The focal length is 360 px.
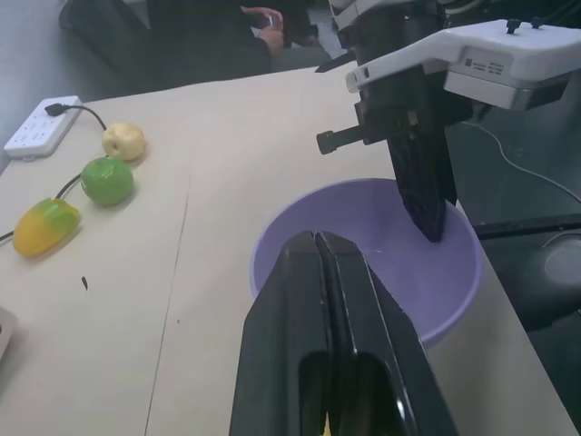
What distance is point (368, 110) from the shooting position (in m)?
0.215

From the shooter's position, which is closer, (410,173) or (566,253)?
(410,173)

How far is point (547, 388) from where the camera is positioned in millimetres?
281

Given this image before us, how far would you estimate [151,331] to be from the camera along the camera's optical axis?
0.374m

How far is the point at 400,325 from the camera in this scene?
0.062 meters

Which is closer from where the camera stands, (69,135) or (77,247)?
(77,247)

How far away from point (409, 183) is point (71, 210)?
459 millimetres

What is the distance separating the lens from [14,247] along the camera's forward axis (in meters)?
0.495

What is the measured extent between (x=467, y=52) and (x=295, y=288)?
0.438ft

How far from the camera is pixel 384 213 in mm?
255

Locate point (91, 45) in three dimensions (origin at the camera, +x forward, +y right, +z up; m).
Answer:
(0.915, -0.510, 0.445)

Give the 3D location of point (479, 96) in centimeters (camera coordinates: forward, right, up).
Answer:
(14.8, 7.9, 5.1)

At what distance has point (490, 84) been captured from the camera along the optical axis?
0.466ft

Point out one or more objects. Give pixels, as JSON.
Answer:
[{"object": "bowl", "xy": [381, 273]}]

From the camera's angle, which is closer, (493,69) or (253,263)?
(493,69)

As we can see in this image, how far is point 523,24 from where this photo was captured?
15.1 centimetres

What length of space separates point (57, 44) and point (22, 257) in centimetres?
62.1

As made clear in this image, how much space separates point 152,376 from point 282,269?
328 mm
